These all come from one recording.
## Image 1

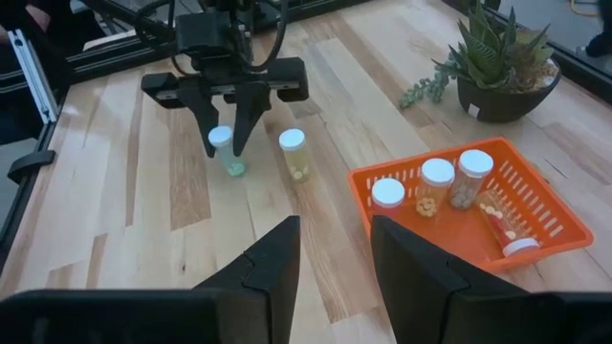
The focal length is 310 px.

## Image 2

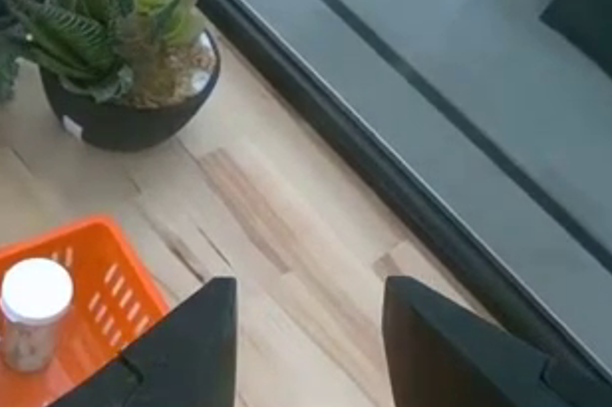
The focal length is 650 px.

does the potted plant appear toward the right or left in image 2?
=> left
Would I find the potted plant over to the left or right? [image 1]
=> right
